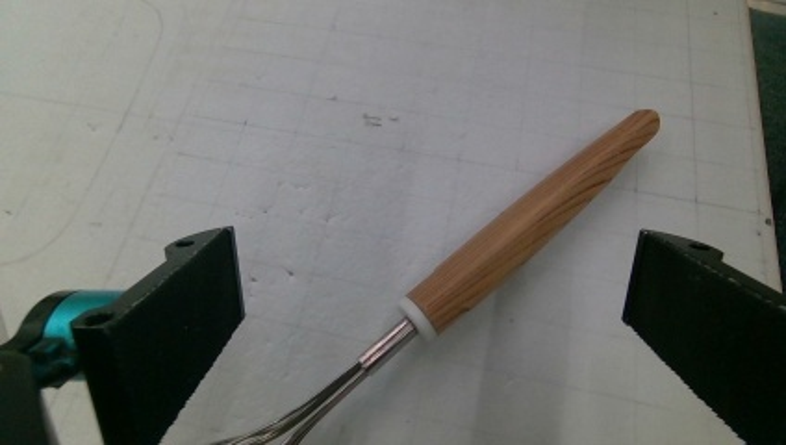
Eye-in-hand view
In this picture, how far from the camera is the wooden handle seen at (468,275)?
The wooden handle seen at (468,275) sits about 12.8 cm away.
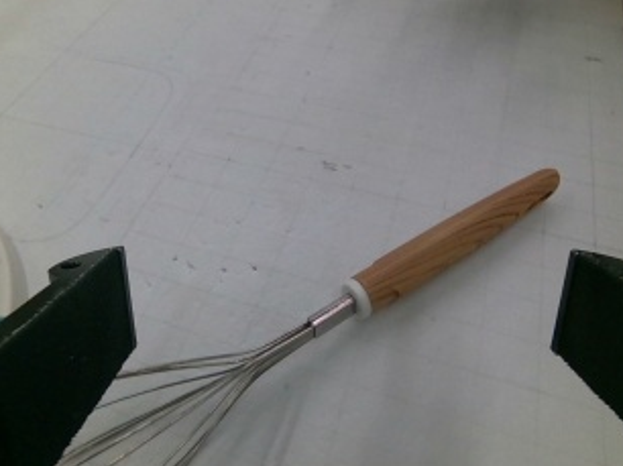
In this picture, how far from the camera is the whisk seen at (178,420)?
The whisk seen at (178,420) sits about 17.0 cm away.
